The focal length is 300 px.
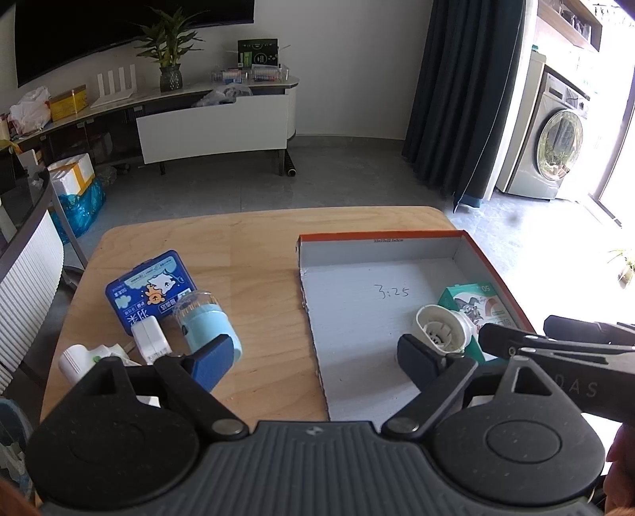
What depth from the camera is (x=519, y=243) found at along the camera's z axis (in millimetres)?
1105

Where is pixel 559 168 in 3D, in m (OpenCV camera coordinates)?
(1.556, -0.654, 1.327)

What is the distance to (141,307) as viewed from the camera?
0.25 metres

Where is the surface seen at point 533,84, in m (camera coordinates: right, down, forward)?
(1.087, -0.935, 0.950)

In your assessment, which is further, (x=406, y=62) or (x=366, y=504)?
(x=406, y=62)

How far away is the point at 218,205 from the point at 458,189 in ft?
3.26

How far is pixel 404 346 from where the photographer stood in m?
0.12

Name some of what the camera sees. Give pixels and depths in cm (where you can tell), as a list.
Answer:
- clear cap (196,301)
- wooden table (258,242): 37.8 cm
- plant (171,52): 85.5 cm
- white adapter (151,341): 21.8 cm
- blue cartoon case (149,290): 25.5 cm
- washing machine (556,143)

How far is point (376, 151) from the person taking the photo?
5.196ft

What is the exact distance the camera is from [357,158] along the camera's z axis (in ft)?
4.91

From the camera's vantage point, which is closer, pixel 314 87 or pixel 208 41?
pixel 208 41

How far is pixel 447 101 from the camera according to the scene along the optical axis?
3.485 feet

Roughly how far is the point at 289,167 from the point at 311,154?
10.25 inches

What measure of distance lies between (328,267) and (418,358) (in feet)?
0.80

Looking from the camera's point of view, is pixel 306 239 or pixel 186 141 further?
pixel 186 141

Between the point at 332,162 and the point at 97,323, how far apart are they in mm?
1358

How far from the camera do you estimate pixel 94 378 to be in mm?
68

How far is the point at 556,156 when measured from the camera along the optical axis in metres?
1.25
